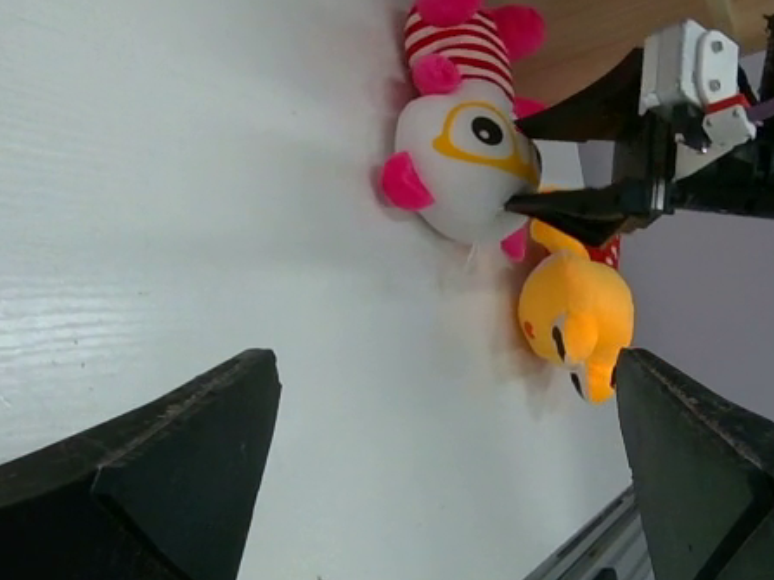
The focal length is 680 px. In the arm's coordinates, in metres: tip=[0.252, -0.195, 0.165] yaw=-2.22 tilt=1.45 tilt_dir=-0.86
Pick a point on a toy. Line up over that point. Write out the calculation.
Toy: at (577, 302)
Spot straight below the gripper: (38, 443)
Offset right in the picture ≈ 0.337 m
Offset up in the picture ≈ 0.166 m
Picture right, in the arm's axes = (cos(yaw), sin(yaw)) = (cos(-2.22), sin(-2.22)) = (-0.605, -0.797)
Picture up, in the arm's axes = (-sin(yaw), cos(yaw)) = (0.797, -0.605)
Move = offset right * picture right + offset up * picture up = 0.337 * (-0.605, -0.797) + 0.166 * (0.797, -0.605) = (-0.072, -0.369) m
Target = tip + move = (0.252, -0.195) + (-0.072, -0.369) = (0.180, -0.564) m
Length of the move = sqrt((-0.072)^2 + (-0.369)^2) = 0.376 m
Lined up already (within 0.02 m)? 0.376 >= 0.02, so no
